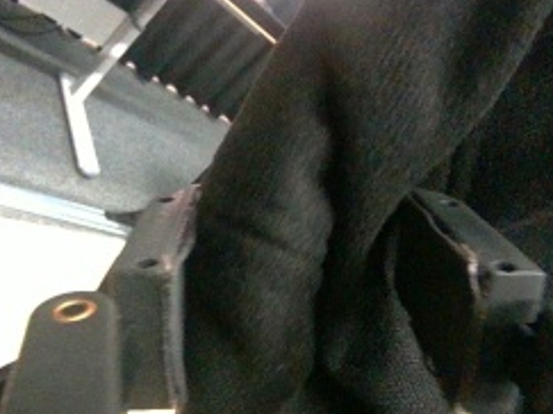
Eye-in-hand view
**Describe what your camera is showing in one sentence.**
Dark, textured fabric fills much of the view between two black gripper fingers, with a grey floor, a pale metal leg and a bright white surface on the left.

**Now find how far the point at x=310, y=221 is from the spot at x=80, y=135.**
about 1.67 metres

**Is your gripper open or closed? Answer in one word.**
Open

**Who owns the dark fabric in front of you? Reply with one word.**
Unknown

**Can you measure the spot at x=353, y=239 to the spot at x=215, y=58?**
about 2.37 metres

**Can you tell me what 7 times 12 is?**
It's 84.

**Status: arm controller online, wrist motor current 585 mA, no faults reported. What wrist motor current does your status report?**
The wrist motor current is 585 mA.

